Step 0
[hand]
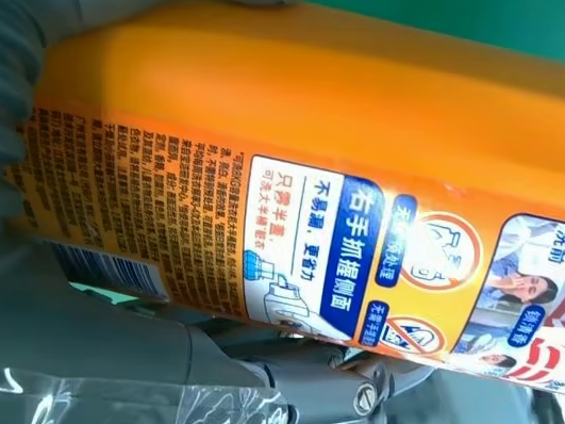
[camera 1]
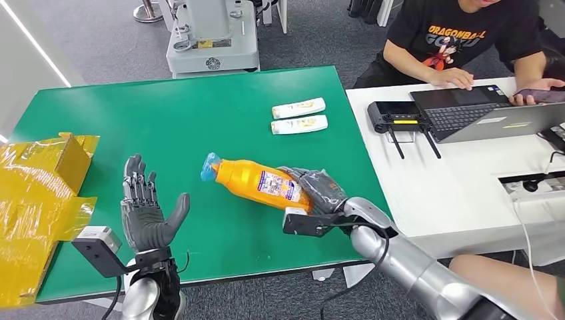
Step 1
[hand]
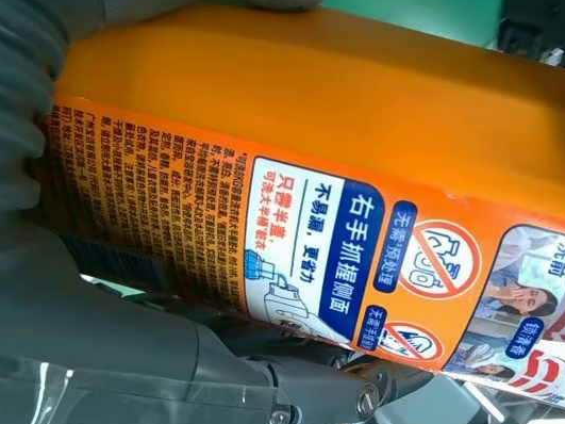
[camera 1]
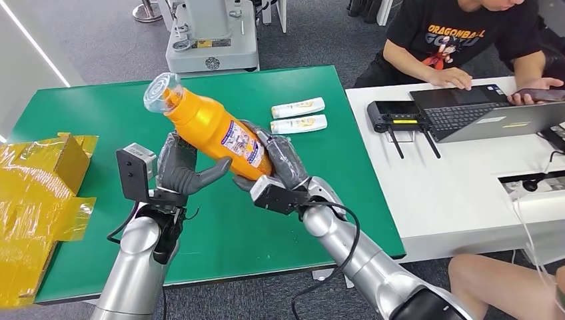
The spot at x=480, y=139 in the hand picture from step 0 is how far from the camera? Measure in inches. 3.0 inches
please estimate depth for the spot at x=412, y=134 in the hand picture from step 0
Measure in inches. 3.1 inches
